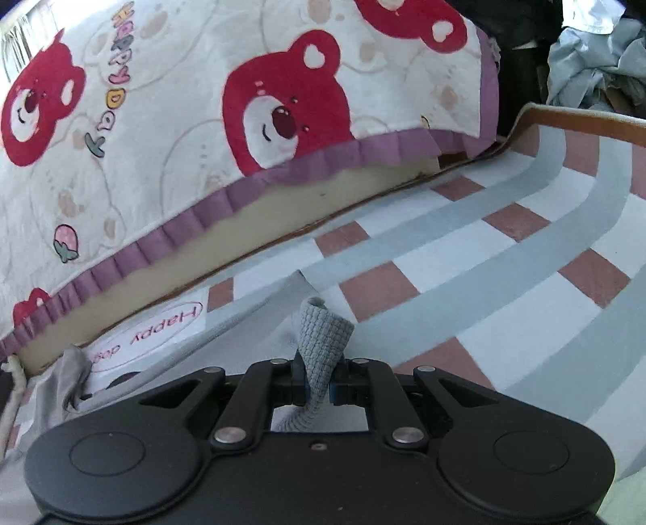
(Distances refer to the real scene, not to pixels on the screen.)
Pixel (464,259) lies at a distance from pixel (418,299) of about 74 millimetres.
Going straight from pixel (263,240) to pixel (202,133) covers 197 millimetres.
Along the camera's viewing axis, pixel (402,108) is 362 millimetres out.
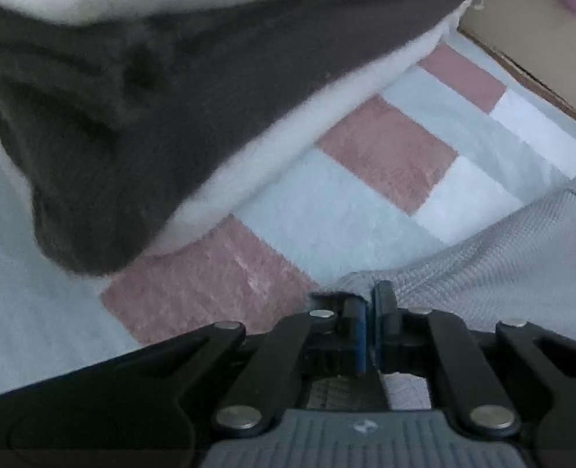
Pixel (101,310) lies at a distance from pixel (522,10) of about 390 millimetres.
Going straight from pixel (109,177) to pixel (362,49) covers 130 millimetres.
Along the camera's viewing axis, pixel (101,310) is 150 millimetres out.
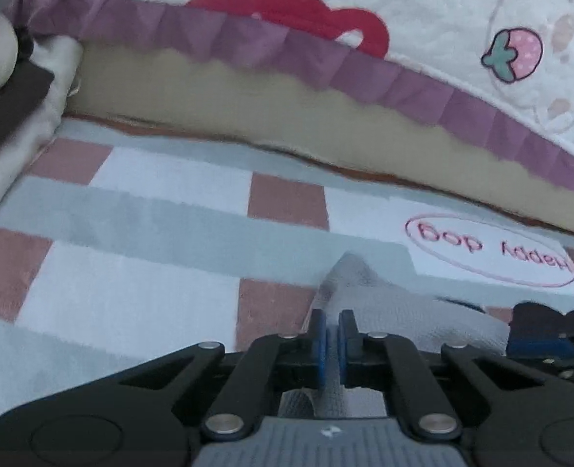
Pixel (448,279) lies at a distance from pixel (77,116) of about 403 millimetres.
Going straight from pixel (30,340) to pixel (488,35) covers 441 millimetres.
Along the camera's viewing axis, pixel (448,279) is 292 millimetres out.
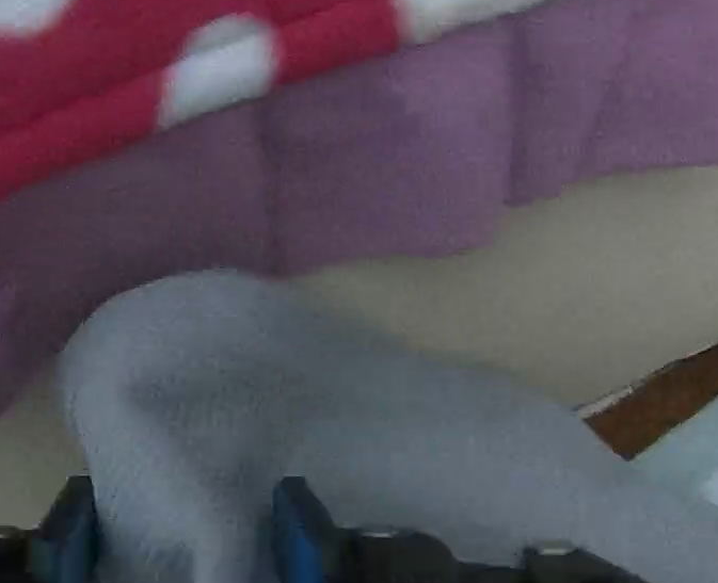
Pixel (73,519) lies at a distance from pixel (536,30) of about 118 millimetres.
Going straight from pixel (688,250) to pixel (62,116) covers 146 millimetres.
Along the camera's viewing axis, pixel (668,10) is 149 millimetres out.
